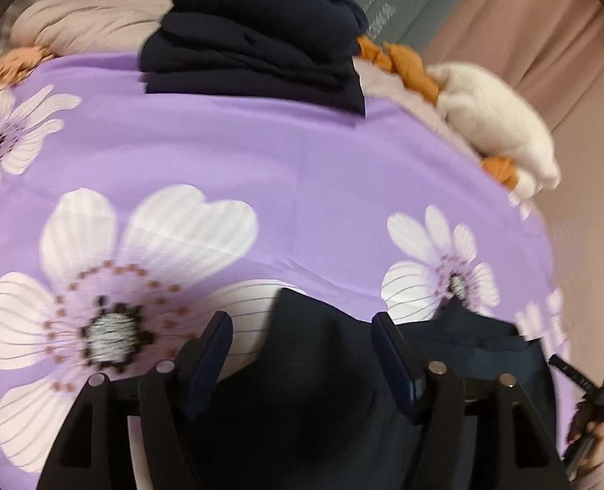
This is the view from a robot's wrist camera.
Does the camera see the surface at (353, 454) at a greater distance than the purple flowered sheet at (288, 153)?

No.

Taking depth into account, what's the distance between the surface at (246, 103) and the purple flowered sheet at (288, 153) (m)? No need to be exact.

Around 0.09 m.

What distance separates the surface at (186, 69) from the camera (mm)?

Around 233 mm.

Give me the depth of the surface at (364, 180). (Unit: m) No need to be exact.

Around 0.29 m.

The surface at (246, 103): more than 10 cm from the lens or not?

Yes.

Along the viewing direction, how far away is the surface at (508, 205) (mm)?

Around 440 mm.

